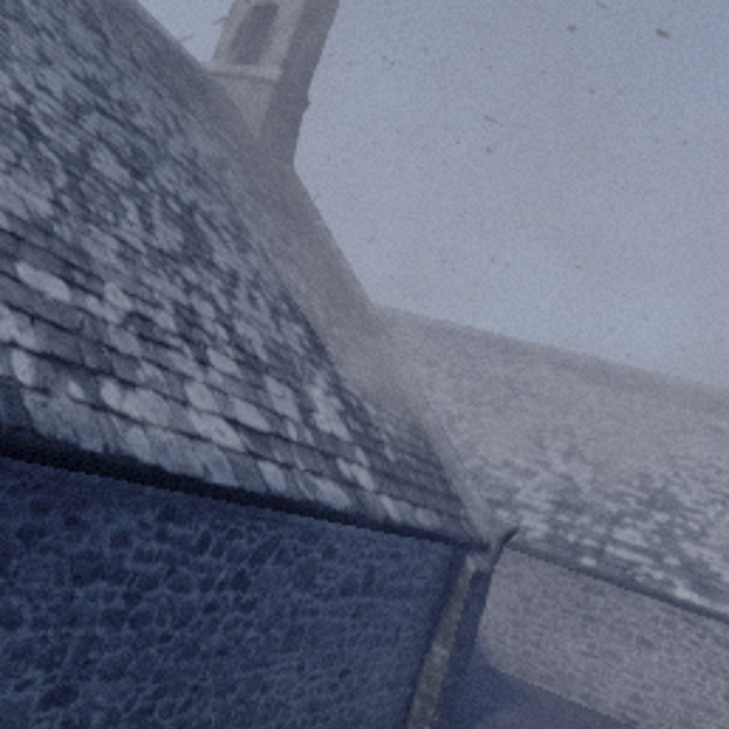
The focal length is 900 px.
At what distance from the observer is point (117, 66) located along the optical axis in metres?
10.7

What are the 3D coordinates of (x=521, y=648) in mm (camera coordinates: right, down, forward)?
(3665, 6464, 22623)

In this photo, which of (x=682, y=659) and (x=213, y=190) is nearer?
(x=213, y=190)

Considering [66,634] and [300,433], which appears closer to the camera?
[66,634]

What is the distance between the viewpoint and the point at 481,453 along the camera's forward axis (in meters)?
25.9

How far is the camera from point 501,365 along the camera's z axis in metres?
29.8

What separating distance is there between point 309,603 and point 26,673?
3963 millimetres

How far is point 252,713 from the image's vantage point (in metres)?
9.04

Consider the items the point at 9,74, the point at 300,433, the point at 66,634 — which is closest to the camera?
the point at 66,634

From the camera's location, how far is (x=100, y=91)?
31.4 ft

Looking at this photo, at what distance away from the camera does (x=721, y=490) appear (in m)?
24.6

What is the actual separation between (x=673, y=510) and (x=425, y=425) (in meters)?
11.5

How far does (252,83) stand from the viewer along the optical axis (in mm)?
16542

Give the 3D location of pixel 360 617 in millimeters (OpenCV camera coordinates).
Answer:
(-65, 2809, 10973)

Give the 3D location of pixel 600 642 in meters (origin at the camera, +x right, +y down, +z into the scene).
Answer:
(5.38, 6.16, 22.03)

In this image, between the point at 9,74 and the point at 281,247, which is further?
the point at 281,247

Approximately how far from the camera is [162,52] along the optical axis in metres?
13.6

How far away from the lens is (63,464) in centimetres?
550

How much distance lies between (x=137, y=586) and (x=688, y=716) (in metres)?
17.7

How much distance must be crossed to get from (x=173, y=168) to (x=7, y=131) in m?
3.65

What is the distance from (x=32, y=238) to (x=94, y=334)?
825 mm

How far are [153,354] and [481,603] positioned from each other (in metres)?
8.71

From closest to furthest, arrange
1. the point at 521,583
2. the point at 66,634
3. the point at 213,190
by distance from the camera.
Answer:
1. the point at 66,634
2. the point at 213,190
3. the point at 521,583
